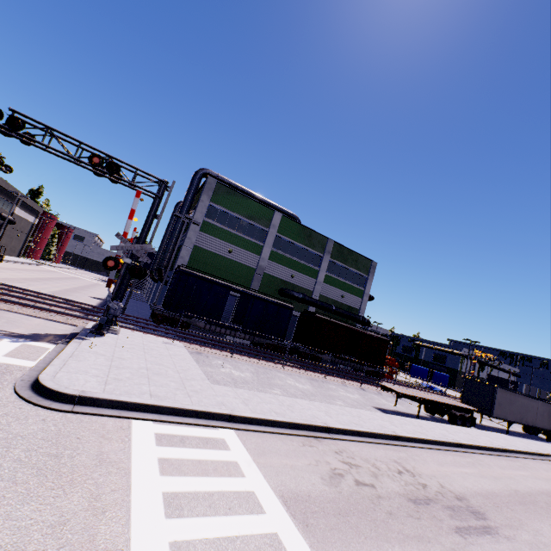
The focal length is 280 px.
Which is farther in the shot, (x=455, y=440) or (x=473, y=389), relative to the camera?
(x=473, y=389)

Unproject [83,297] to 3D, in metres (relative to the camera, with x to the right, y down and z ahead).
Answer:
(-19.35, 2.22, 27.83)

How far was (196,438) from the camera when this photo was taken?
7.12 metres

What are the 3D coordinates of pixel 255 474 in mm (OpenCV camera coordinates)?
(-464, 4575, 6324)

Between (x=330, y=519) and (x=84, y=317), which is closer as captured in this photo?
(x=330, y=519)

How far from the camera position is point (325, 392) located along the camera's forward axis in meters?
19.0

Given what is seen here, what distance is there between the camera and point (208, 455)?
258 inches

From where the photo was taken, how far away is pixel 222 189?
93.9 feet

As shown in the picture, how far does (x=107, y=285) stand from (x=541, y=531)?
18522mm

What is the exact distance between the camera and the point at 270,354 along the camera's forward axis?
25.8 meters

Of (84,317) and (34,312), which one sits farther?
(84,317)

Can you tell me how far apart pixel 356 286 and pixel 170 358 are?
28.7m

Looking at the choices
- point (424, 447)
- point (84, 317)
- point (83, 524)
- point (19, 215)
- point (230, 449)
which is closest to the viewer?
point (83, 524)

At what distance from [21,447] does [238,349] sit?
58.3 feet

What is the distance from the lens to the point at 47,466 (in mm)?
4695

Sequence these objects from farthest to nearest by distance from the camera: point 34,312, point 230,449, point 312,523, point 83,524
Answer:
point 34,312 → point 230,449 → point 312,523 → point 83,524

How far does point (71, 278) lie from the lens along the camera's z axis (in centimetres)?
4703

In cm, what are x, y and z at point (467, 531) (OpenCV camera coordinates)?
(466, 622, 670)

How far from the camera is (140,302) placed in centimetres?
3897

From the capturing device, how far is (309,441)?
363 inches

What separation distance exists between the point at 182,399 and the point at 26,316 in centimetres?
1109

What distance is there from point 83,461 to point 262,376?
12826 millimetres

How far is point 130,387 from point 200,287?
14.5m
